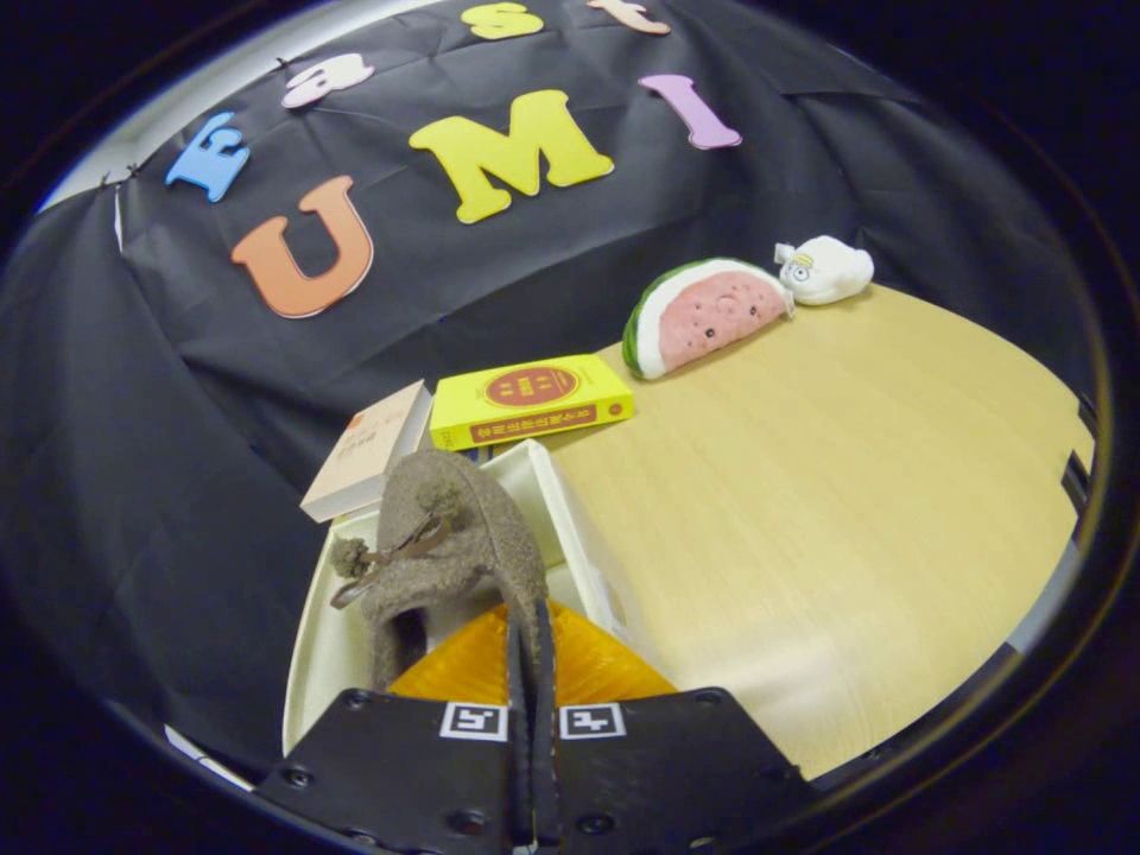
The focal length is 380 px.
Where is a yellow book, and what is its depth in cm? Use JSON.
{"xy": [550, 396], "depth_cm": 50.4}
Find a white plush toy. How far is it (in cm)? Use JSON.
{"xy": [824, 268], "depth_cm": 47.7}
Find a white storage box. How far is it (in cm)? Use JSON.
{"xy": [587, 586], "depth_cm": 14.9}
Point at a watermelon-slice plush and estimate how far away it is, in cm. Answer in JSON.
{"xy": [714, 301], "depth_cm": 49.7}
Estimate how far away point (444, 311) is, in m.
0.743
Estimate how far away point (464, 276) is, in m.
0.711
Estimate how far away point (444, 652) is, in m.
0.097
